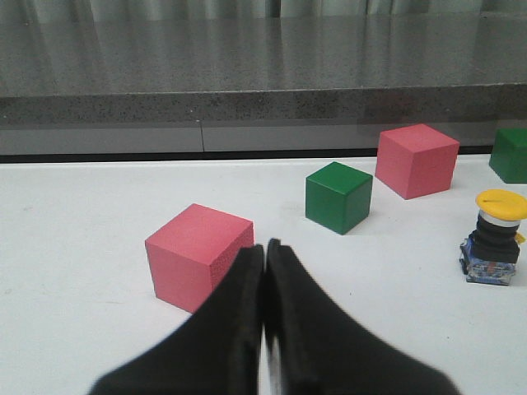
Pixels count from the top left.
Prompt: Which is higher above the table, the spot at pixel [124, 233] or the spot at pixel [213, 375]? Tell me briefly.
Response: It's the spot at pixel [213, 375].

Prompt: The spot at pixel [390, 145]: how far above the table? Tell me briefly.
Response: It's 5 cm up.

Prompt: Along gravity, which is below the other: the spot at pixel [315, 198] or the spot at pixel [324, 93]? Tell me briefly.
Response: The spot at pixel [315, 198] is lower.

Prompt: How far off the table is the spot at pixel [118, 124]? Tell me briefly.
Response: Its height is 5 cm.

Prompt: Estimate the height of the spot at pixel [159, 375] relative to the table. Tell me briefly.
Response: Its height is 20 cm.

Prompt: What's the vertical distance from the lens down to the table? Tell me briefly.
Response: The camera is at 25 cm.

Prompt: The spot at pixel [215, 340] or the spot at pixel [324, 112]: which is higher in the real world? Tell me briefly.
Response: The spot at pixel [215, 340] is higher.

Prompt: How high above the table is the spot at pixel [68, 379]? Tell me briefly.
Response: Its height is 0 cm.

